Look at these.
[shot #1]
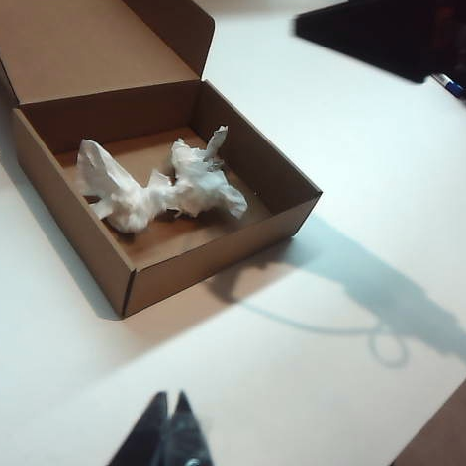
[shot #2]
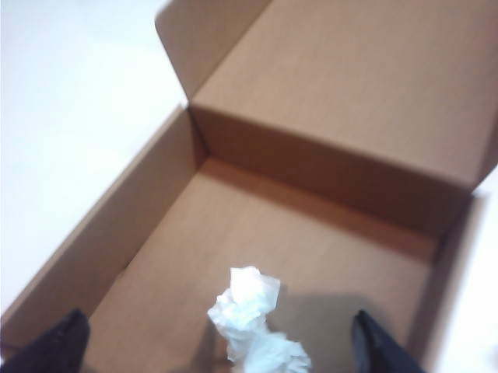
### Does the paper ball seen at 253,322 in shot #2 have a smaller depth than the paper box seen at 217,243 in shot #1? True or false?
true

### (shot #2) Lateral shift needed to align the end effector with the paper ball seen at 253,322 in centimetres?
0.8 right

